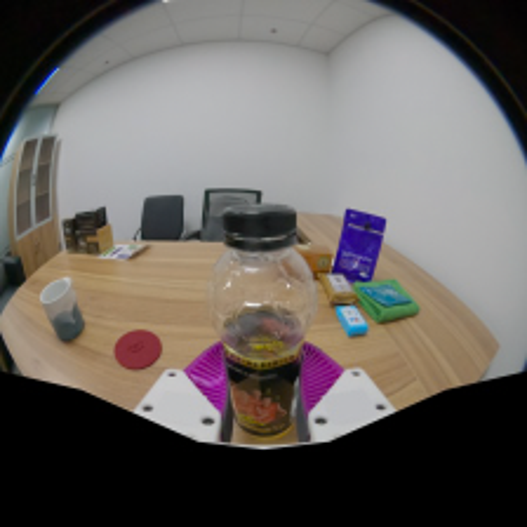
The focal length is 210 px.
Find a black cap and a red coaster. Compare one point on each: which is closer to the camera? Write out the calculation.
Black cap: pixel (264, 227), depth ~ 8.5 cm
Red coaster: pixel (135, 349), depth ~ 26.4 cm
Compare the depths: 8.5 < 26.4
Answer: black cap
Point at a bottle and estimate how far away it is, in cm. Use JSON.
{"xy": [262, 292], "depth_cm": 8.9}
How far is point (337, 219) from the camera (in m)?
1.46
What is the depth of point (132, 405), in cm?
17.2
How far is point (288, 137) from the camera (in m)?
1.61
